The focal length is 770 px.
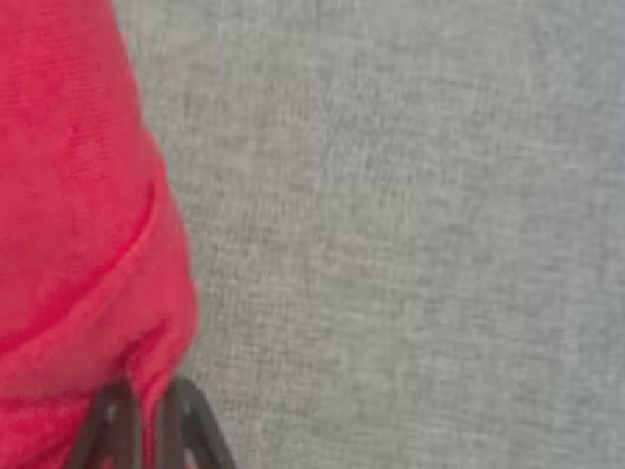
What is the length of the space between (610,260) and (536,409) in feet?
0.10

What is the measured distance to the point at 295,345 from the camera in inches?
5.48

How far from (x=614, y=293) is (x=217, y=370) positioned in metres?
0.07

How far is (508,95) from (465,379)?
56 millimetres

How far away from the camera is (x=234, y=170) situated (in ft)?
0.48

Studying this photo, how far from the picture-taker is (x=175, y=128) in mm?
145

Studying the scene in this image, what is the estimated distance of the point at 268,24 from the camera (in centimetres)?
15.7

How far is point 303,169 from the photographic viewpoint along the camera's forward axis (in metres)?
0.15

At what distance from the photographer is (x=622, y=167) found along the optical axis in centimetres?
16.7

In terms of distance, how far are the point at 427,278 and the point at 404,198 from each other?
1.5 cm

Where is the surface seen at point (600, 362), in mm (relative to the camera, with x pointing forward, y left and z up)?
(153, -51, -24)

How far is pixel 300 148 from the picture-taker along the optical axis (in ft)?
0.49

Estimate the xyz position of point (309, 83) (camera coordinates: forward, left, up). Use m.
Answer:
(0.155, 0.001, 0.028)

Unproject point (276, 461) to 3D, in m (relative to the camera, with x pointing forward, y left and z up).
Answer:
(0.133, 0.006, -0.039)

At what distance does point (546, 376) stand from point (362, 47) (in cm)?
7.0

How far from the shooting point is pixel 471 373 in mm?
146

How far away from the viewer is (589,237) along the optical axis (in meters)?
0.16

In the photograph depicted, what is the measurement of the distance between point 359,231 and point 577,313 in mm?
42
